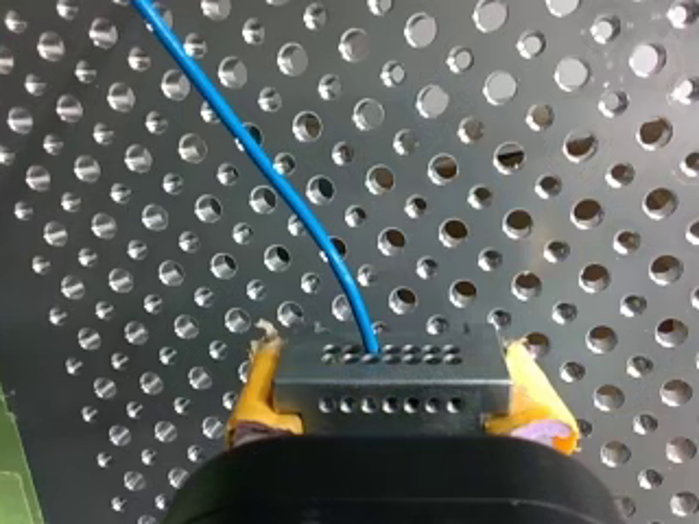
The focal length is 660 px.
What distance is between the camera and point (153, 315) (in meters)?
0.240

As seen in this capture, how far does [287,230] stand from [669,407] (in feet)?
0.443

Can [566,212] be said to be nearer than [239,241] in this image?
Yes

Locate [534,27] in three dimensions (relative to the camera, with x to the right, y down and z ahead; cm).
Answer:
(5.2, -6.6, 18.5)

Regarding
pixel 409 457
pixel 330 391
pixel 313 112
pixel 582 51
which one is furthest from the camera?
pixel 313 112

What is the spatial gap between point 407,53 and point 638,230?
0.086 metres

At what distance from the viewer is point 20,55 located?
8.88 inches

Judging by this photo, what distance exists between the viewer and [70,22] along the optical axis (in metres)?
0.218

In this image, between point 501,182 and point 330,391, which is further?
point 501,182

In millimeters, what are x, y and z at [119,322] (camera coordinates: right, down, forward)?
(-84, 22, 244)

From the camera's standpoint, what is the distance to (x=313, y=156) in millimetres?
210

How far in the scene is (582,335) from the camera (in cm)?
20.4

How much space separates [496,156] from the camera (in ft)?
0.648

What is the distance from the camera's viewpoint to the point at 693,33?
0.176 metres

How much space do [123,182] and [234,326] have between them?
0.203ft

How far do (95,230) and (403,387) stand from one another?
0.162 metres

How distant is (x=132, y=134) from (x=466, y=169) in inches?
4.36

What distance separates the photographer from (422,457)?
0.262 ft

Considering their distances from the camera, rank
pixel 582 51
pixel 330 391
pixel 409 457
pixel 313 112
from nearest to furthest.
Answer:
pixel 409 457
pixel 330 391
pixel 582 51
pixel 313 112

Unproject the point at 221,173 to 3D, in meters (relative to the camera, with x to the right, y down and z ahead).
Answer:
(-0.042, -0.029, 0.221)

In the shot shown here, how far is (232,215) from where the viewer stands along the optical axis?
0.729 ft

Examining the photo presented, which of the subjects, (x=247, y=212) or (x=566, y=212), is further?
(x=247, y=212)

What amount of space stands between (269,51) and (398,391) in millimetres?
131
